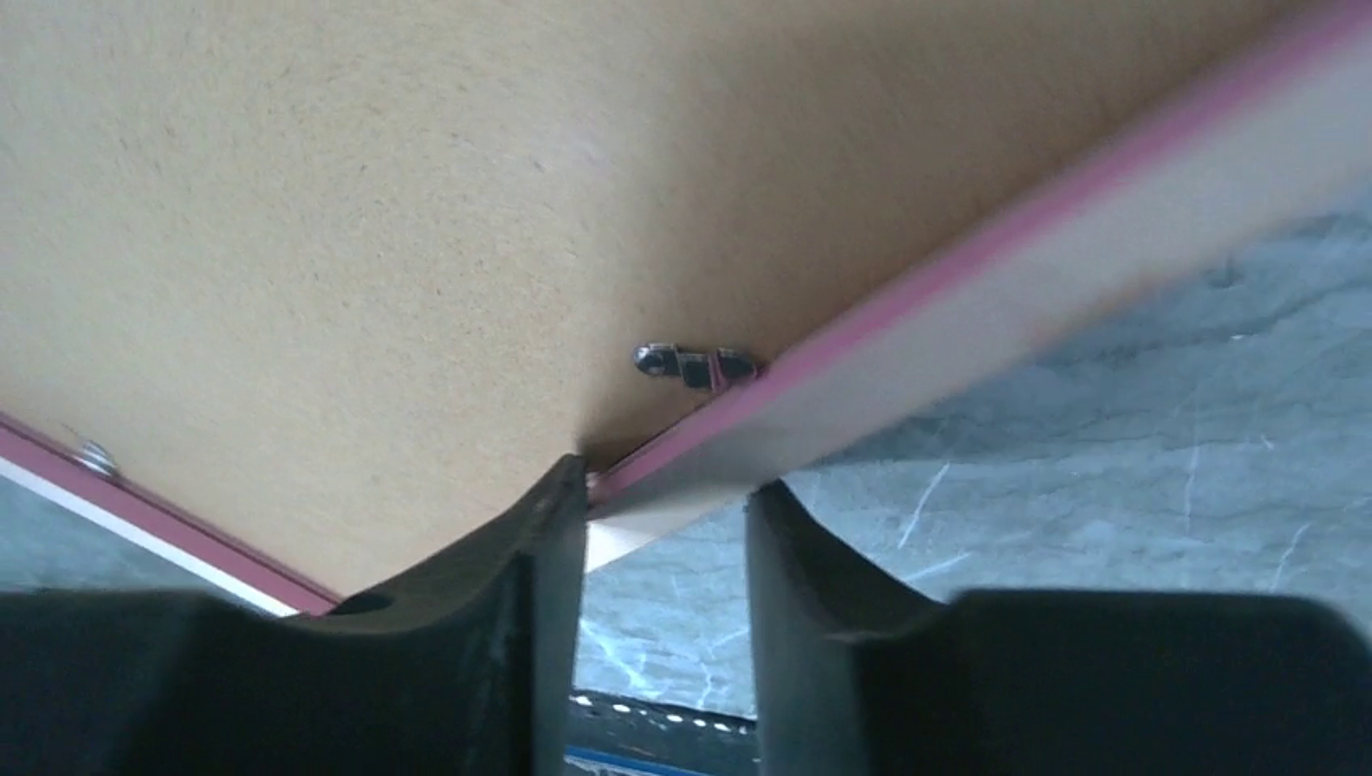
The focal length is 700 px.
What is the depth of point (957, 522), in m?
0.153
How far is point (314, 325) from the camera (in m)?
0.147
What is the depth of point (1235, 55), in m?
0.079
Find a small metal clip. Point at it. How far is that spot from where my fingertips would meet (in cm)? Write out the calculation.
Where the fingertips would meet: pixel (671, 473), depth ≈ 14.9 cm
Small metal clip: pixel (712, 371), depth ≈ 13.0 cm
Ahead = object depth - fingertip depth = 13.0 - 14.9 = -1.9 cm
Right of the fingertips ≈ 0.8 cm
Down from the fingertips ≈ -2.1 cm
Straight-line distance = √(ahead² + right² + down²) = √((-1.9)² + 0.8² + (-2.1)²) = 2.9 cm
